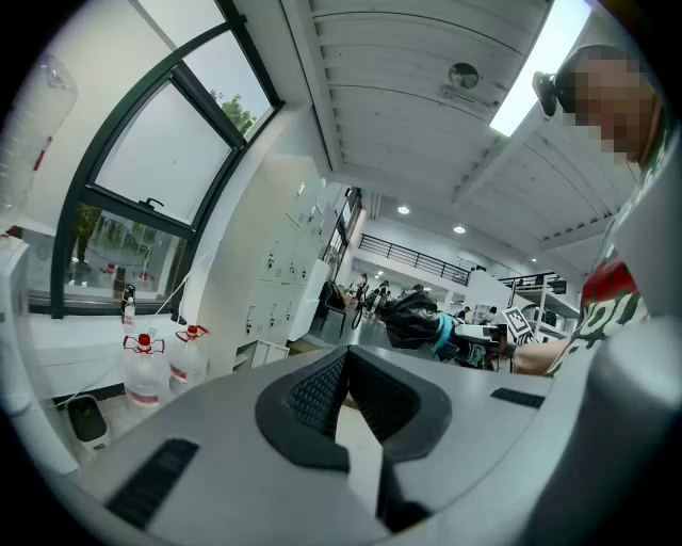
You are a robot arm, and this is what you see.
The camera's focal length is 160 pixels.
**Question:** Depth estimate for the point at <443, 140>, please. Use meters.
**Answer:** 1.238

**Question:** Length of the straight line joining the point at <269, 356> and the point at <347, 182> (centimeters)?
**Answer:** 245.6

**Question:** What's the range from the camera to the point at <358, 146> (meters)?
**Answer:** 1.822

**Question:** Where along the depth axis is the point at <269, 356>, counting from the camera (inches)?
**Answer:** 44.6

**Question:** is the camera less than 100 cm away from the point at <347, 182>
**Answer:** No.

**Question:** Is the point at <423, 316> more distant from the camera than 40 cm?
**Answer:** No.

